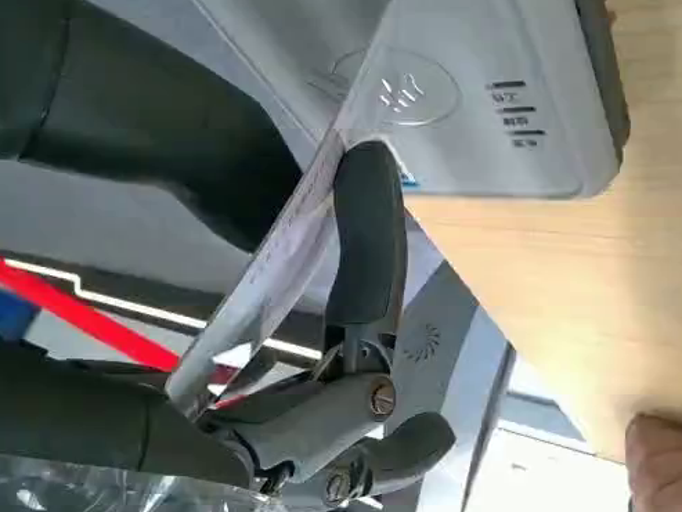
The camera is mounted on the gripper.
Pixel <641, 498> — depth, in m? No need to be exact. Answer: Around 0.35 meters.
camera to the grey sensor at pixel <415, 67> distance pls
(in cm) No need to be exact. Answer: Maybe 14 centimeters.
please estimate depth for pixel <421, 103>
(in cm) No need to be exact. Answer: I'd estimate 15 centimeters.
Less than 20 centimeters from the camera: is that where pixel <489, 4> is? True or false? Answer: True
